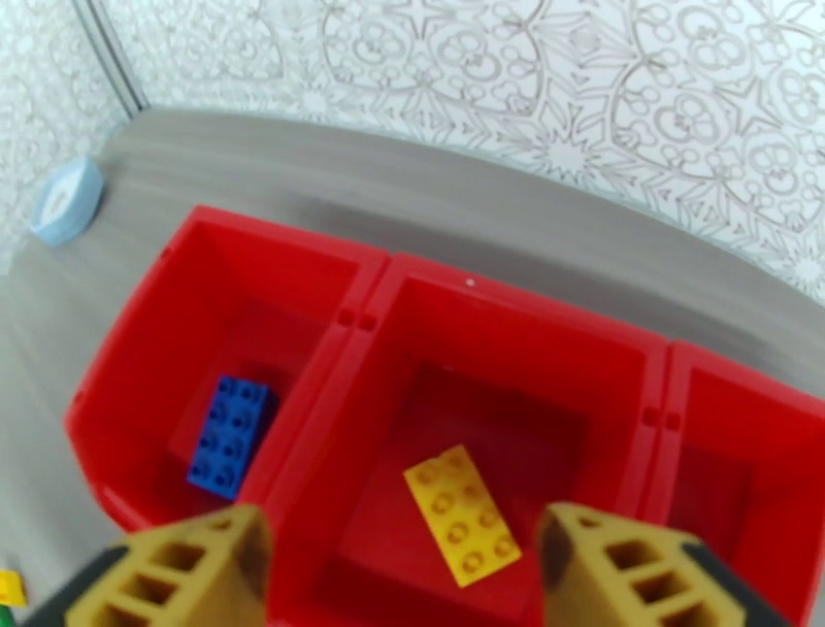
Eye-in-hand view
<question>Which way should the red tray at pixel (244, 297) slide to reach the farther side edge of the photo, right or left?</question>
<answer>Right.</answer>
<question>For someone behind the camera facing the same way, is the red tray at pixel (244, 297) on their right-hand side?</question>
<answer>No.</answer>
<question>After mirroring the image left-to-right, which would appear higher, the yellow lego at pixel (468, 527) or the blue lego at pixel (244, 405)?</question>
<answer>The blue lego.</answer>
<question>Which way do you tap the yellow lego at pixel (468, 527), right or left in this view, to close the gap between it and the blue lego at pixel (244, 405)?</question>
<answer>Left.</answer>
<question>Suppose the image is rotated so its left edge becomes the top edge. Would the yellow lego at pixel (468, 527) be above or below the blue lego at pixel (244, 405)?</question>
<answer>Below.</answer>
